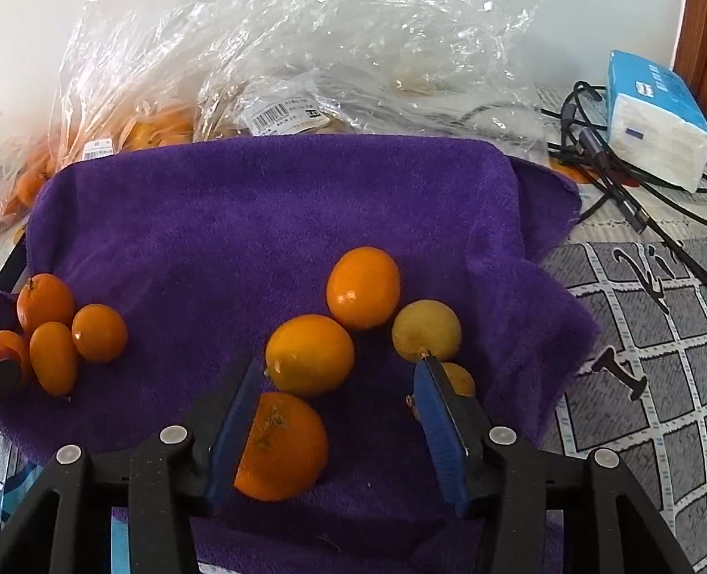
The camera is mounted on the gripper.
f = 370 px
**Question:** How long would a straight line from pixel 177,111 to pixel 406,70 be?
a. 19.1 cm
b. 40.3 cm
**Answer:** a.

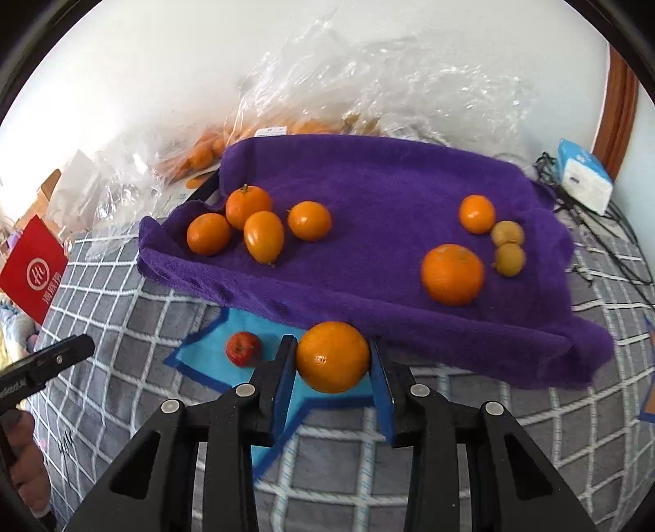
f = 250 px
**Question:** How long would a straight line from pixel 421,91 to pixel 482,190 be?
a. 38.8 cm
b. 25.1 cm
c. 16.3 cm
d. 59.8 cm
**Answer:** c.

